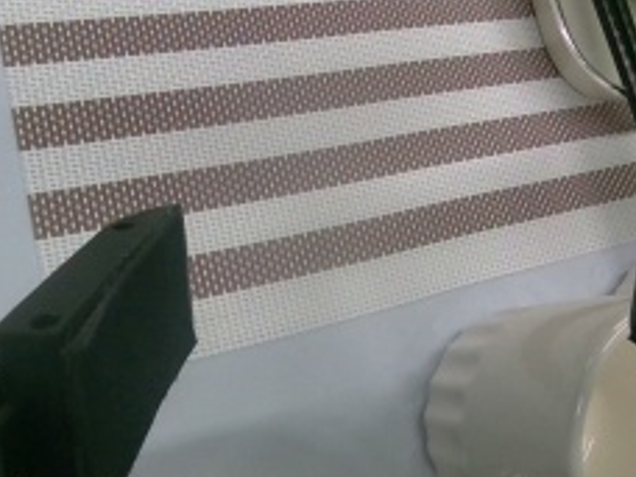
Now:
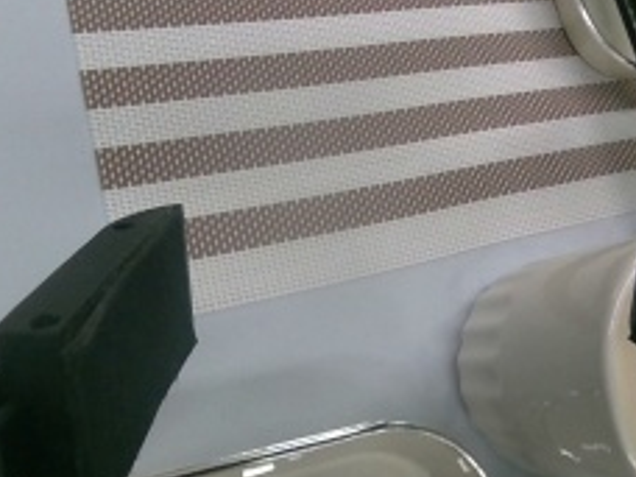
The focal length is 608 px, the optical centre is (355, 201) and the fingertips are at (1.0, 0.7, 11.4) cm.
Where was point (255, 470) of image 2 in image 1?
out of view
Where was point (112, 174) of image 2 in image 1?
[47, 221]
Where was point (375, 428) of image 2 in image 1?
out of view
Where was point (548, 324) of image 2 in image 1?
[518, 385]
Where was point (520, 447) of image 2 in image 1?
out of view
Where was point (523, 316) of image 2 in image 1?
[492, 374]
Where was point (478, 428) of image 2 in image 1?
out of view
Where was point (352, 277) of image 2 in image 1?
[314, 327]
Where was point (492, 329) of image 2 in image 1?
[459, 389]
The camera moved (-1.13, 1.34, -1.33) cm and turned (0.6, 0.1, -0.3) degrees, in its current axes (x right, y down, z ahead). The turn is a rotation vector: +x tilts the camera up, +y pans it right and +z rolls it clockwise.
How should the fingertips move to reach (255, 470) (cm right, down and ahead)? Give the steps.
Same point in image 1: out of view, so can't triangulate
Depth by eye ≈ 15.1 cm
Right of the camera = (x − centre x) × depth / focal length = (255 − 355) × 15.1 / 608 = -2.5 cm
Down from the camera = (y − centre y) × depth / focal length = (470 − 201) × 15.1 / 608 = 6.7 cm
Offset = (right, down, depth) − fingertips = (-2.5, 6.7, 15.1) − (1.0, 0.7, 11.4) = (-3.5, 6.0, 3.7) cm
Would the fingertips close on that exact spot? no
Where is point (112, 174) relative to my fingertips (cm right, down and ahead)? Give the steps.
Same point in image 1: (47, 221)
Lens distortion: small
Corrected for the turn = (47, 221) rotated by (-0.6, -0.1, 0.3) degrees = (45, 226)
Parallax in x = 45 − 112 = -67 px
Pixels from centre = 45 − 355 = -310 px
Depth = (focal length × move right − pixels from centre × move ahead) / parallax = (608 × (-1.13) − (-310) × (-1.33)) / (-67) = (-687.04 − 412.3) / (-67) = -1099.34 / (-67) = 16.4 cm
Right of the camera = (x − centre x) × depth / focal length = (112 − 355) × 16.4 / 608 = -6.6 cm
Down from the camera = (y − centre y) × depth / focal length = (174 − 201) × 16.4 / 608 = -0.7 cm
Offset = (right, down, depth) − fingertips = (-6.6, -0.7, 16.4) − (1.0, 0.7, 11.4) = (-7.6, -1.4, 5.0) cm
Would the fingertips close on that exact spot? no
